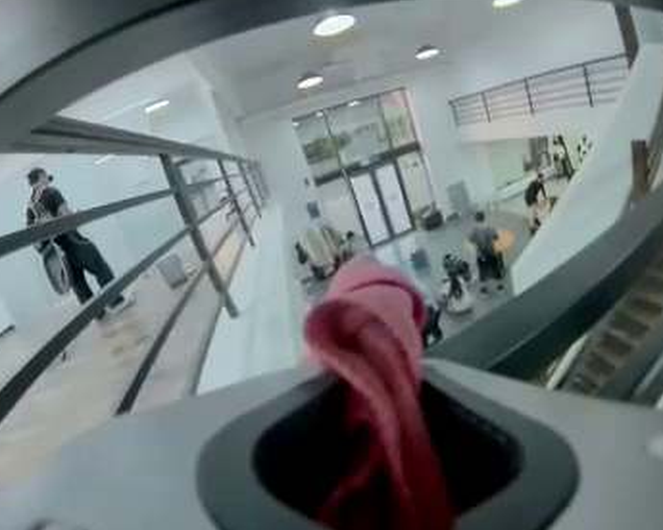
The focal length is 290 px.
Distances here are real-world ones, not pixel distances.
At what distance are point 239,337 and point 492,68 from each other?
24.181 ft

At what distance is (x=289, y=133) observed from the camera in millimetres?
6648

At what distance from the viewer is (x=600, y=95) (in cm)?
311.2

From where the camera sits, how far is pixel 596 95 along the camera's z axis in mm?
3174

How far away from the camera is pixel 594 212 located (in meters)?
2.02

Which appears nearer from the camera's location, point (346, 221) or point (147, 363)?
point (147, 363)

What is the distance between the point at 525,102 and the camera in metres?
4.66

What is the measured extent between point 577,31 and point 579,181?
3.97 meters

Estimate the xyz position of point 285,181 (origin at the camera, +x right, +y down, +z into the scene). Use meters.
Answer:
(-1.176, -2.051, 6.982)

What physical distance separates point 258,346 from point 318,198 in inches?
258.66

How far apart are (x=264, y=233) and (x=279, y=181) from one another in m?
4.46

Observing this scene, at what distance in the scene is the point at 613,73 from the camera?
2.72 meters

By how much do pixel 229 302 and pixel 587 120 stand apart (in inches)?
239.30

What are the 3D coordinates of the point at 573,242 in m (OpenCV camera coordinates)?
(2.146, -0.124, 2.061)

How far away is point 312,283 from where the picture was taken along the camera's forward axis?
773.6 centimetres

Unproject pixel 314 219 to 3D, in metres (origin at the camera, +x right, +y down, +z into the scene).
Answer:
(-0.459, -1.160, 7.424)

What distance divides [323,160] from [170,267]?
18.343 feet

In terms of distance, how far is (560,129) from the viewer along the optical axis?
13.628ft

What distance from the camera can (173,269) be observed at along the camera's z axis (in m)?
2.55
